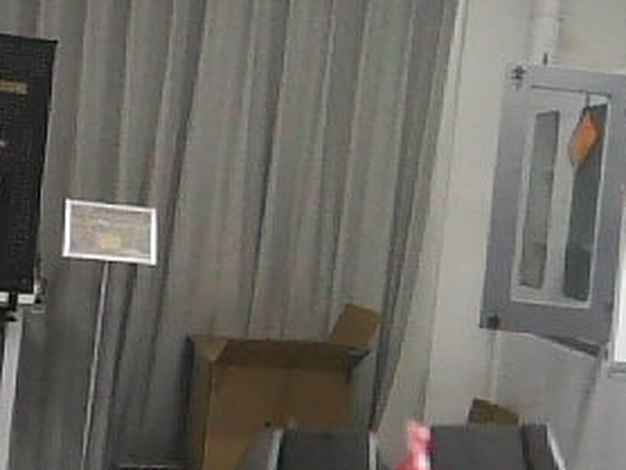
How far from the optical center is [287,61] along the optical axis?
408.3 cm

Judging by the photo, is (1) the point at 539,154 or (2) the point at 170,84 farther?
(2) the point at 170,84

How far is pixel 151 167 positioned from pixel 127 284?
0.42 m

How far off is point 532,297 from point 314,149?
128.1 centimetres

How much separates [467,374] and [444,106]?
101.4 cm

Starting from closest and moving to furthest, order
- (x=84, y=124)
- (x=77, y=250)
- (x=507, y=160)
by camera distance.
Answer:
(x=507, y=160) → (x=77, y=250) → (x=84, y=124)

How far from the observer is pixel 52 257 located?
3.96 meters

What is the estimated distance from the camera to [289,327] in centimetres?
418.9

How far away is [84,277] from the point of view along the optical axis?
3.97m

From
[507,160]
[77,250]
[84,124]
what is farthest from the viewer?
[84,124]

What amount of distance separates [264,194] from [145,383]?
31.86 inches

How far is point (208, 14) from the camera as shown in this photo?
158.78 inches

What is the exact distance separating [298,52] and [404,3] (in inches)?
17.41

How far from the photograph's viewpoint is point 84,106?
3942mm

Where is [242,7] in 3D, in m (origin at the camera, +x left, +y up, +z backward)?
(0.256, 0.829, -4.071)

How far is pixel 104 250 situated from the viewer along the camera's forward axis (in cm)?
352.1

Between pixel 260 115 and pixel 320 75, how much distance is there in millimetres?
273

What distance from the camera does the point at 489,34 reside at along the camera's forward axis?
413.8 centimetres

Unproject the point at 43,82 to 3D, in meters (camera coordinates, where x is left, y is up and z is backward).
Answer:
(0.778, 0.447, -3.310)

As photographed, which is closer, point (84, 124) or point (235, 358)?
point (235, 358)

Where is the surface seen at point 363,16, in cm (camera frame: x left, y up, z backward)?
(-18.8, 81.0, -410.0)

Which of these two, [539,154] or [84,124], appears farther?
[84,124]

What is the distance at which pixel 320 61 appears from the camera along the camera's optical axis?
13.528ft
